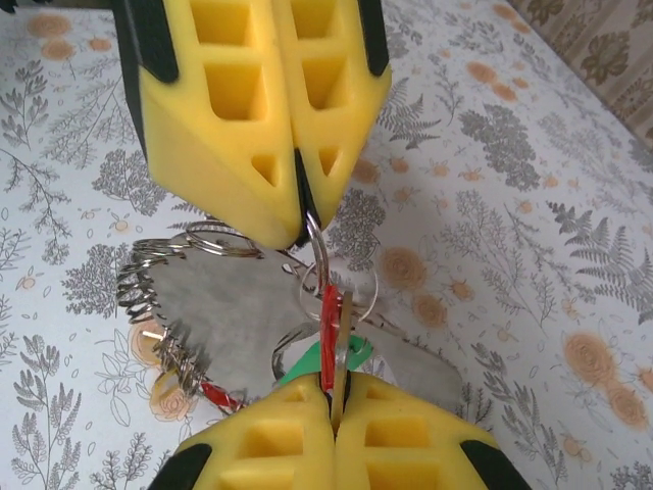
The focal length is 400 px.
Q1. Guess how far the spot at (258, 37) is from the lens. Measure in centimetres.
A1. 7.2

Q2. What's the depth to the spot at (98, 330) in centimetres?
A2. 26.8

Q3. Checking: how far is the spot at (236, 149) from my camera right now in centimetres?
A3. 7.0

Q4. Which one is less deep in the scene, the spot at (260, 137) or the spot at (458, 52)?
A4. spot at (260, 137)

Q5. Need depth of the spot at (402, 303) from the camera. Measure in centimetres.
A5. 32.3

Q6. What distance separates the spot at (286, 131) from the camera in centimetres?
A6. 7.4

